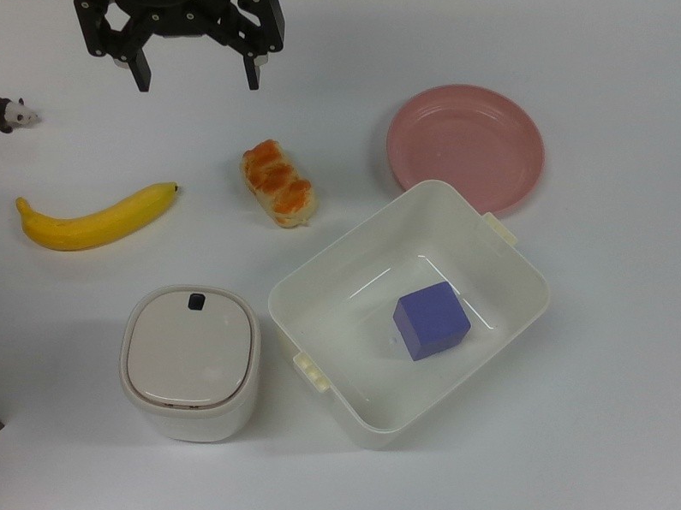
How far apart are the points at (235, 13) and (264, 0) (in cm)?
4.8
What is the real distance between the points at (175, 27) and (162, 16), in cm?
1.8
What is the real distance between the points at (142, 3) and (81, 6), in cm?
6.2
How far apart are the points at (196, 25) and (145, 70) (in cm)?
9.7
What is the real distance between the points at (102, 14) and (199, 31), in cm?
7.1
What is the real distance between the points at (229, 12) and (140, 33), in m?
0.069
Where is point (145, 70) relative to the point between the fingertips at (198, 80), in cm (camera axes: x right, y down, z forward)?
-4.4, -0.7, -0.4
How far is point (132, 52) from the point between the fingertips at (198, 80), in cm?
6.4
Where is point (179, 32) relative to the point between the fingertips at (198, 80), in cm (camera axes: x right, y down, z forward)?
-0.5, -2.0, -6.4
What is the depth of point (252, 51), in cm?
58.8
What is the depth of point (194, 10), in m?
0.548
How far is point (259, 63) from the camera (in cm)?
60.7
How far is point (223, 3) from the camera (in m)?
0.547
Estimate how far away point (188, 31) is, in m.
0.572
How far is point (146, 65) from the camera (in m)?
0.634
